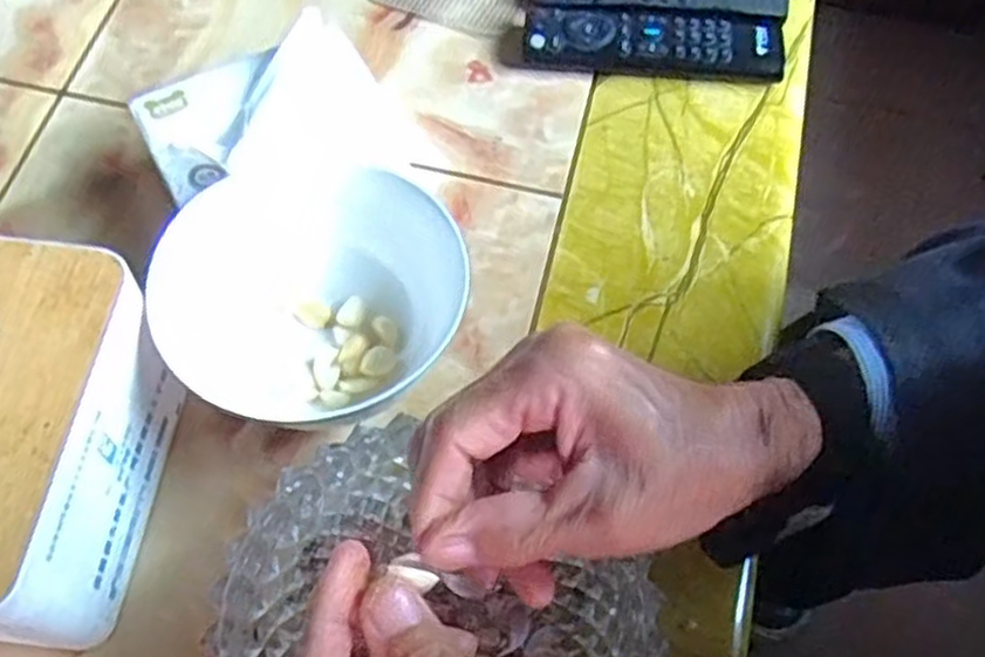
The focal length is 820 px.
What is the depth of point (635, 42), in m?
0.506
